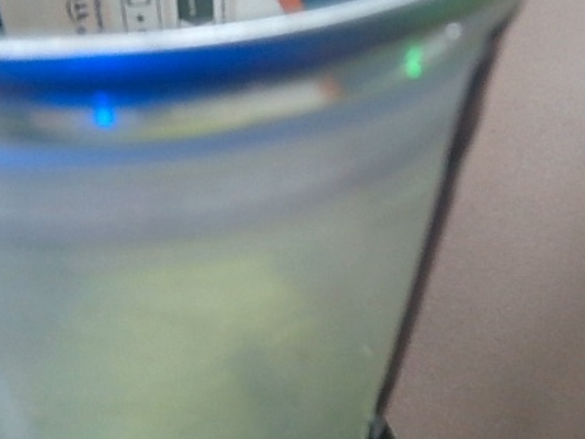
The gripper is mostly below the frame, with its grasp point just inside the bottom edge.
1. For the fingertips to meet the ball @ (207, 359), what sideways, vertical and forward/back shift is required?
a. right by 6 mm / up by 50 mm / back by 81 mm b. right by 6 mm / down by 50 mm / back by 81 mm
a. right by 6 mm / up by 50 mm / back by 81 mm
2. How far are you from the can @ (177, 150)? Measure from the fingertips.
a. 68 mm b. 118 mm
b. 118 mm
